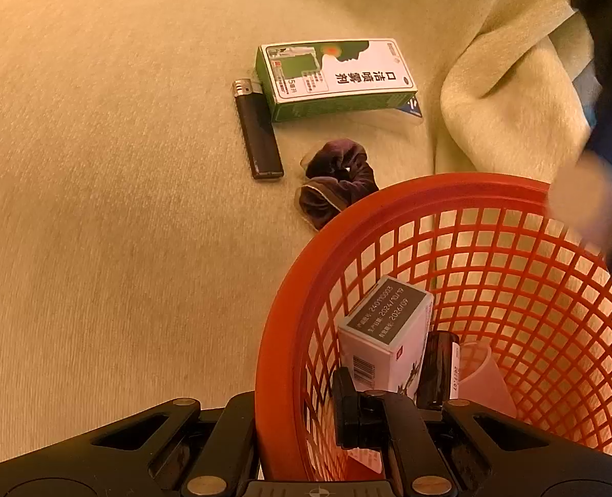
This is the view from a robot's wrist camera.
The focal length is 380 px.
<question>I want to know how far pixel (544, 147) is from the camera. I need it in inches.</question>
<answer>Roughly 10.2 in from the viewpoint.</answer>
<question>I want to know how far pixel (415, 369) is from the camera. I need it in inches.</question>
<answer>Roughly 7.1 in from the viewpoint.</answer>
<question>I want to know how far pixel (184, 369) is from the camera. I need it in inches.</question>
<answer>Roughly 7.1 in from the viewpoint.</answer>
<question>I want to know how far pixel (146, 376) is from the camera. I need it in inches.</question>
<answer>Roughly 6.6 in from the viewpoint.</answer>
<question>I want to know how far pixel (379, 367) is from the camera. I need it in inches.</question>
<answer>Roughly 5.9 in from the viewpoint.</answer>
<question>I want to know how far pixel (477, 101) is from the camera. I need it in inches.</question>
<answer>Roughly 14.5 in from the viewpoint.</answer>
